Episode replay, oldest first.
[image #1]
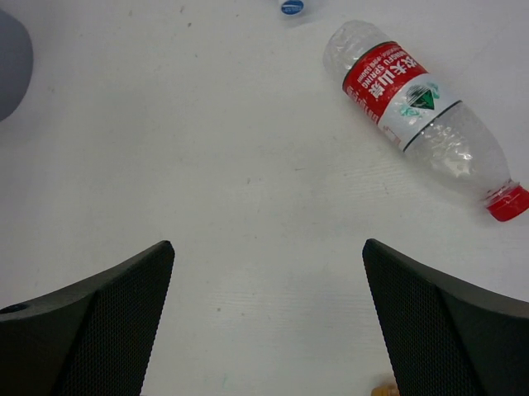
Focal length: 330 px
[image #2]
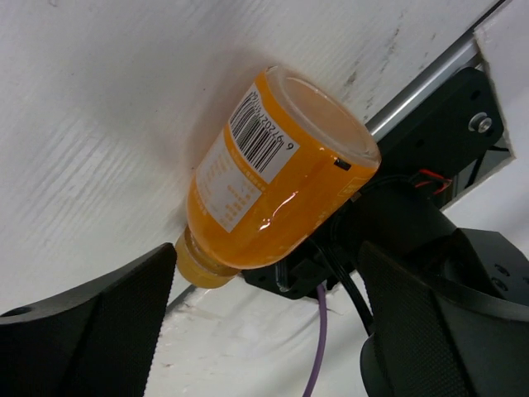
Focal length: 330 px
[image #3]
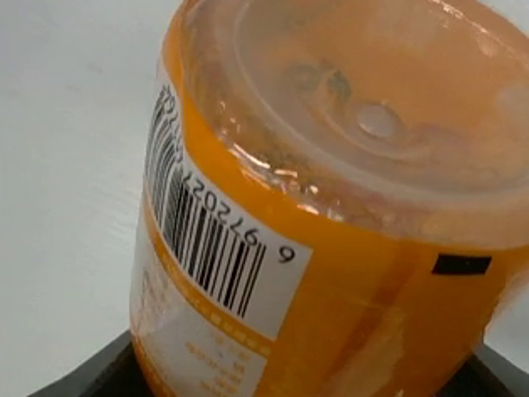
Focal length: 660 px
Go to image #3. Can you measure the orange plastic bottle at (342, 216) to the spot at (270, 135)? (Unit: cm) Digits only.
1.3
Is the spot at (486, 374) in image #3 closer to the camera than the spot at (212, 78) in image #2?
yes
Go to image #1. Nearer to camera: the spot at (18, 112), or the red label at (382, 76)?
red label at (382, 76)
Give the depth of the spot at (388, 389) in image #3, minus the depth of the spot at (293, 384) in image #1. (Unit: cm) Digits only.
-26.4
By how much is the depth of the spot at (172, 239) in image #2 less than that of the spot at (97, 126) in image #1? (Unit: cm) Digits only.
27.4
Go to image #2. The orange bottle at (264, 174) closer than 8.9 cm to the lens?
no
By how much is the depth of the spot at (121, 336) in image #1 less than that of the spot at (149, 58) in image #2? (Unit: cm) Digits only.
3.6
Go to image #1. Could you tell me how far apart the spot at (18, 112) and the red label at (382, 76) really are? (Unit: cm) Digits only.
58.6
